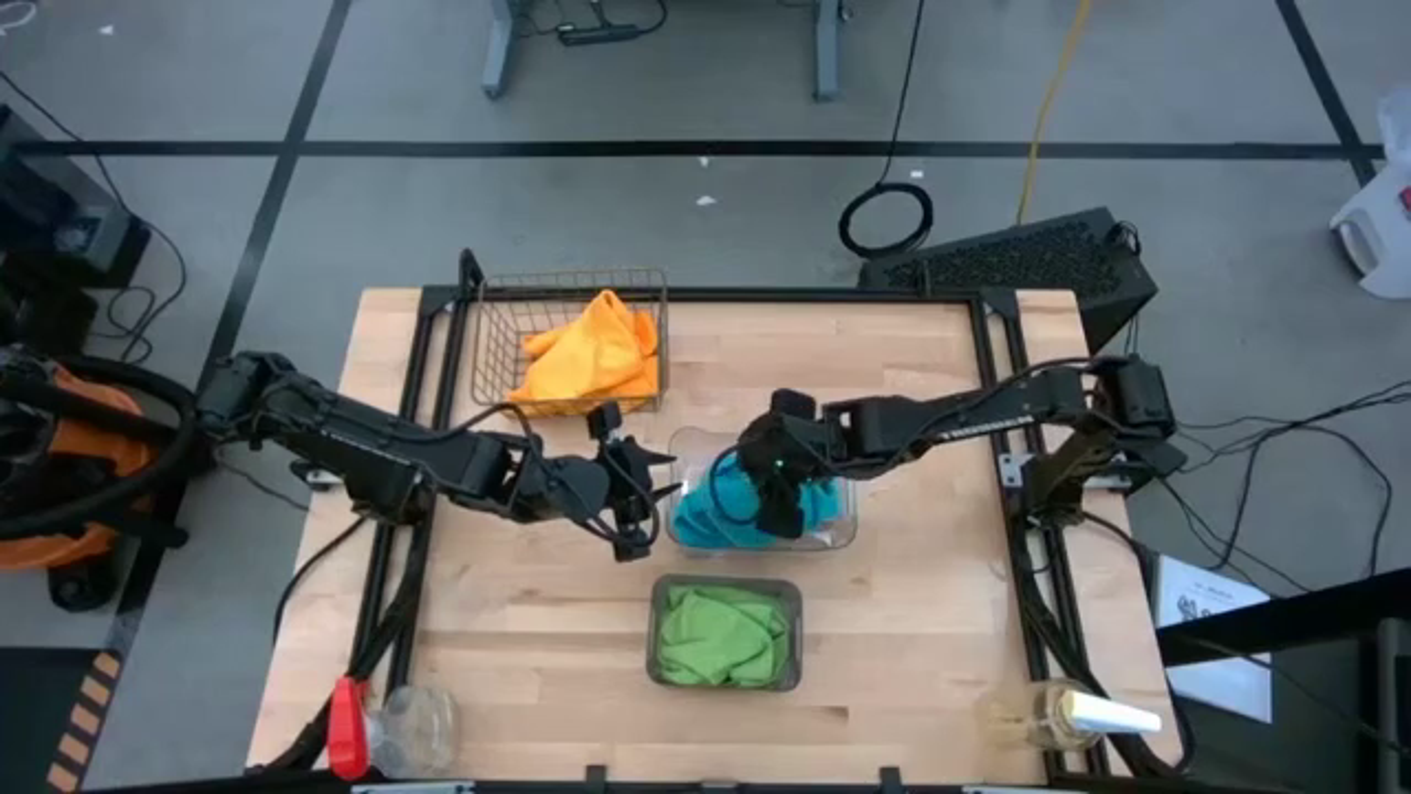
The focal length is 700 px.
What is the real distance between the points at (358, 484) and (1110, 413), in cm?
85.7
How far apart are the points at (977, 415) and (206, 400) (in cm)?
75.3
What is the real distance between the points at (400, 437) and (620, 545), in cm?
26.3
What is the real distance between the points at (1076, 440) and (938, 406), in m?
0.200
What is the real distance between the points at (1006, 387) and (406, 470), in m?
0.736
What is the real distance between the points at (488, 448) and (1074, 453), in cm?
64.9
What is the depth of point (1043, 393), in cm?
66.9
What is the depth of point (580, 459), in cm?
68.9
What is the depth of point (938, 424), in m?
0.714
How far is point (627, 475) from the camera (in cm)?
74.2
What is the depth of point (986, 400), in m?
0.696
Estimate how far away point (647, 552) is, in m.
0.786
